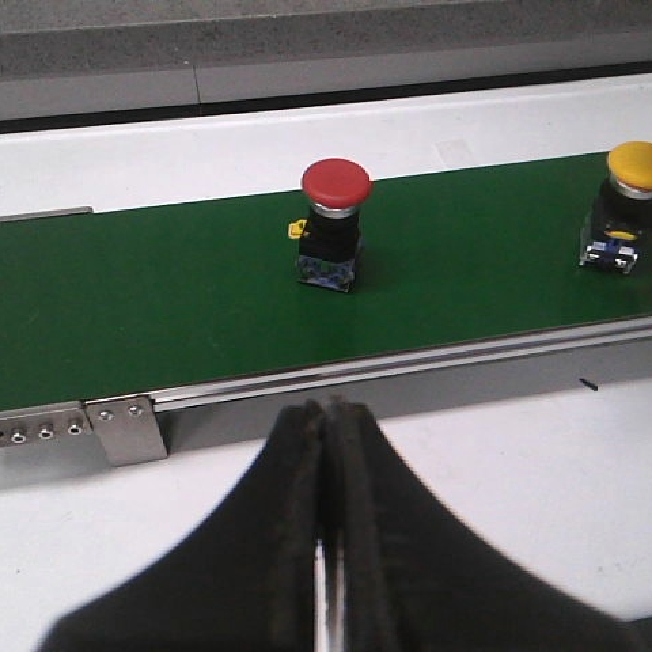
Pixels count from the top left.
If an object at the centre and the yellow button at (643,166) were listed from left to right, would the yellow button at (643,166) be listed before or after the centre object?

After.

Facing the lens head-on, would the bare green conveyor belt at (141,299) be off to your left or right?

Right.

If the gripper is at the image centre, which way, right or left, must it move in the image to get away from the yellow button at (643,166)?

Left.

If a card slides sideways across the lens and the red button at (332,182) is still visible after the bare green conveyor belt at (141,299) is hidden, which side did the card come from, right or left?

Left.

